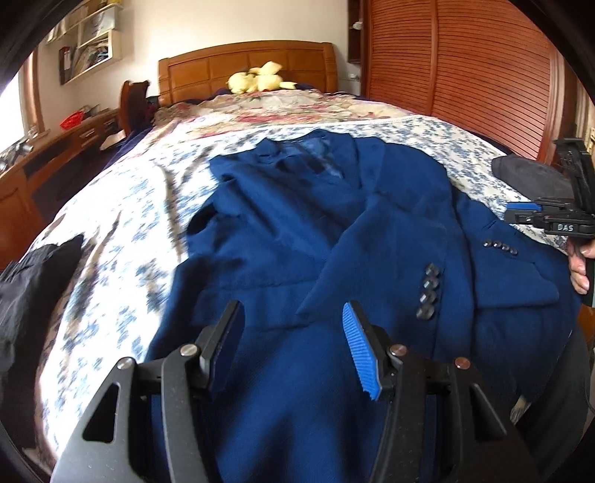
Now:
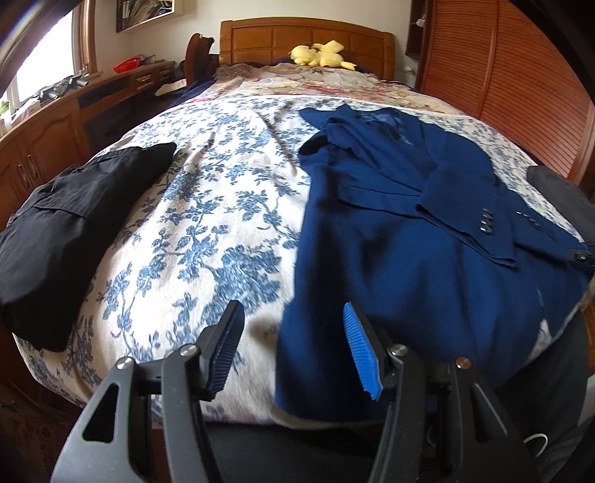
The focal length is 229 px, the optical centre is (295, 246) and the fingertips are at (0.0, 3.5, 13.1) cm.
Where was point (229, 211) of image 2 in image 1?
[108, 336]
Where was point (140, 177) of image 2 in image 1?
[48, 291]
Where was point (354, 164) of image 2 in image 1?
[246, 236]
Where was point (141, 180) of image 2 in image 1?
[50, 293]
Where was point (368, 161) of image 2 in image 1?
[261, 230]
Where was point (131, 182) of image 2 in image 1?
[40, 299]
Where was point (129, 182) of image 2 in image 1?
[39, 300]
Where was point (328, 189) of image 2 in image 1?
[177, 310]
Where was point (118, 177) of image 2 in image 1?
[29, 297]
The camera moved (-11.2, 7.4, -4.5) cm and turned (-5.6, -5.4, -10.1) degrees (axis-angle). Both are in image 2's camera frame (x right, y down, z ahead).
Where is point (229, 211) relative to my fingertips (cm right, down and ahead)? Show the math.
Match in image 1: (108, 336)
Lens distortion: too large to triangulate
Depth ≈ 22.0 cm
Right of the camera ≈ -6.6 cm
Down from the camera ≈ -3.5 cm
From the fingertips = (right, down, depth) - fingertips = (-6.6, -3.5, 22.0) - (0.0, 3.5, 13.1) = (-6.6, -7.0, 8.9) cm
If I closed now, would that point be between the fingertips? no
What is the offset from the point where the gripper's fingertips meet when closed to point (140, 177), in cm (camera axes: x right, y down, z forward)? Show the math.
Match in image 1: (48, 291)
Lens distortion: too large to triangulate
Depth ≈ 23.3 cm
Right of the camera ≈ -19.9 cm
Down from the camera ≈ -8.8 cm
From the fingertips = (right, down, depth) - fingertips = (-19.9, -8.8, 23.3) - (0.0, 3.5, 13.1) = (-19.9, -12.3, 10.2) cm
If I closed now, would that point be between the fingertips? no
